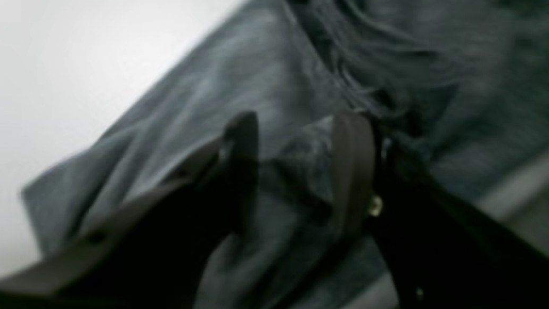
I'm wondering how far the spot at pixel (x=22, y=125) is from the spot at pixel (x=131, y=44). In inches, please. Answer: About 3 inches, straight-line.
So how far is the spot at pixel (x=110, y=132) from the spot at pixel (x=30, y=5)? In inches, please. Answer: roughly 3 inches
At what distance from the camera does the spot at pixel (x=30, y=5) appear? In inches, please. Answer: The spot at pixel (x=30, y=5) sits about 7 inches away.
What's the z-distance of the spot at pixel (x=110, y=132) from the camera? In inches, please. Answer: That's 7 inches.
